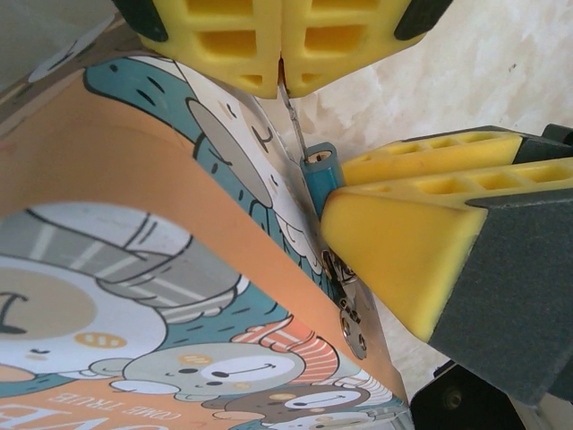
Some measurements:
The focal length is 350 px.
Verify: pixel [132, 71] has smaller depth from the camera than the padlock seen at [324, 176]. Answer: yes
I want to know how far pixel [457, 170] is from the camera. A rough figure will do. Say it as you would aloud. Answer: eleven centimetres
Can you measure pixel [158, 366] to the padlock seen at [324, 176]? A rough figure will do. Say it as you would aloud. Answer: six centimetres
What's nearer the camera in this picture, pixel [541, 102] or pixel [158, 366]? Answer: pixel [158, 366]
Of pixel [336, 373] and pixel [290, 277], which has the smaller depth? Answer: pixel [290, 277]
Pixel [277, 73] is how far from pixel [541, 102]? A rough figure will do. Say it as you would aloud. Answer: twenty-six centimetres
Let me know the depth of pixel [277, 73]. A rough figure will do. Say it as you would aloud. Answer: eight centimetres
